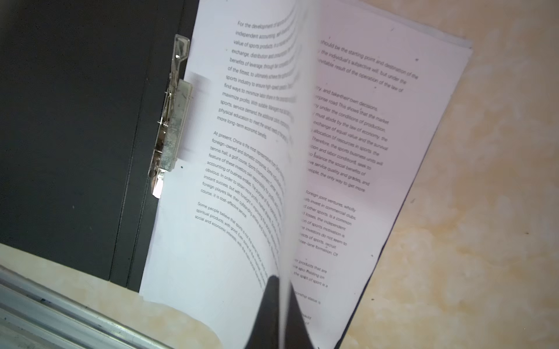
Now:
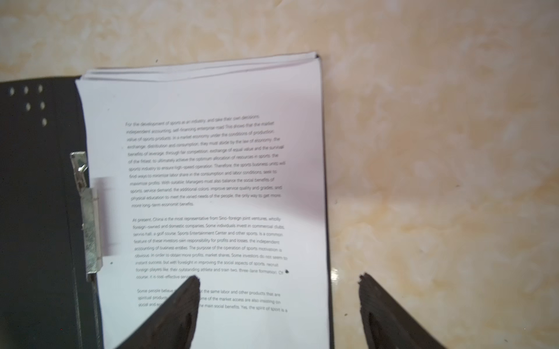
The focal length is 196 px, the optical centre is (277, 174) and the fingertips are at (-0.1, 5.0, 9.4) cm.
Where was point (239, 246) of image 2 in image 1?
[305, 220]
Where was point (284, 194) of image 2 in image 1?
[367, 191]
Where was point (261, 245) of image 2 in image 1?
[327, 226]
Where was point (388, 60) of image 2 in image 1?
[533, 84]
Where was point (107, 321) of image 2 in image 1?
[162, 221]
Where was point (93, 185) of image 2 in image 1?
[190, 81]
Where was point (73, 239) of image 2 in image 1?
[140, 127]
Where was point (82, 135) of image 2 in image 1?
[191, 19]
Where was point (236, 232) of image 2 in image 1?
[307, 206]
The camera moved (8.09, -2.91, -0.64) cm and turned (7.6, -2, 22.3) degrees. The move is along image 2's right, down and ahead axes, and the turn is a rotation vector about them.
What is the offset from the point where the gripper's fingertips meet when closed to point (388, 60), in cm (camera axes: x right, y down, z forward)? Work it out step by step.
In image 1: (533, 84)
Lens distortion: small
With the camera's turn undone = (533, 84) rotated by (-7.6, 2, -22.3) degrees = (483, 24)
Disparity in x = 483 - 388 = 95 px
Pixels from centre = 483 - 277 = 206 px
Depth = (focal length · move right - pixels from centre · move ahead) / disparity = (196 · 8.09 - 206 · (-0.64)) / 95 = (1585.64 - (-131.84)) / 95 = 1717.48 / 95 = 18.1 cm
Right of the camera ≈ 10.3 cm
Down from the camera ≈ -10.0 cm
From the fingertips = (right, down, depth) - fingertips = (10.3, -10.0, 18.1) - (-0.1, 5.0, 9.4) = (10.4, -15.0, 8.7) cm
Between the fingers? no
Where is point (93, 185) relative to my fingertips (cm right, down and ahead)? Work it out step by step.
In image 1: (190, 81)
Lens distortion: small
With the camera's turn undone = (190, 81) rotated by (-7.6, 2, -22.3) degrees = (179, 147)
Disparity in x = 179 - 93 = 86 px
Pixels from centre = 179 - 277 = -98 px
Depth = (focal length · move right - pixels from centre · move ahead) / disparity = (196 · 8.09 - (-98) · (-0.64)) / 86 = (1585.64 - 62.72) / 86 = 1522.92 / 86 = 17.7 cm
Right of the camera = (x - centre x) · depth / focal length = (93 - 277) · 17.7 / 196 = -16.6 cm
Down from the camera = (y - centre y) · depth / focal length = (185 - 174) · 17.7 / 196 = 1.0 cm
From the fingertips = (right, down, depth) - fingertips = (-16.6, 1.0, 17.7) - (-0.1, 5.0, 9.4) = (-16.5, -4.0, 8.3) cm
Between the fingers? no
